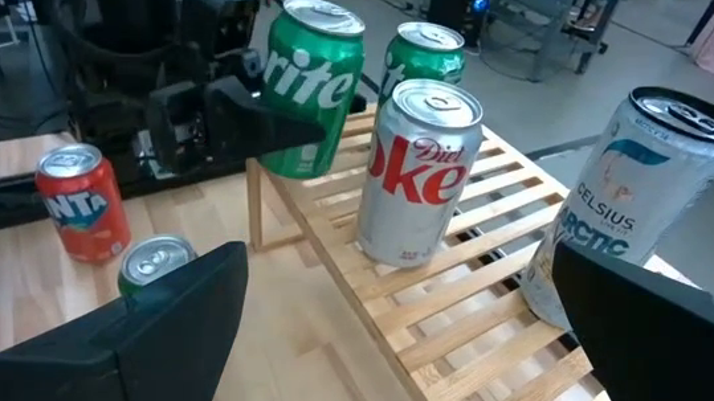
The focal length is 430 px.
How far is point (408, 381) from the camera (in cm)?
25.6
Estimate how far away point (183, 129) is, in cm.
27.5
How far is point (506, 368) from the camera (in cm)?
26.4
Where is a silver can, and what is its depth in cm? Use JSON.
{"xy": [428, 136], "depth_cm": 23.8}
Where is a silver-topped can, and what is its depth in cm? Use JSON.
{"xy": [163, 253], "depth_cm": 34.8}
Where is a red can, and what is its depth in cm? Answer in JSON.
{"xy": [74, 176], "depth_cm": 40.5}
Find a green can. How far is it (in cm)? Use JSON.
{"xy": [315, 49], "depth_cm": 26.0}
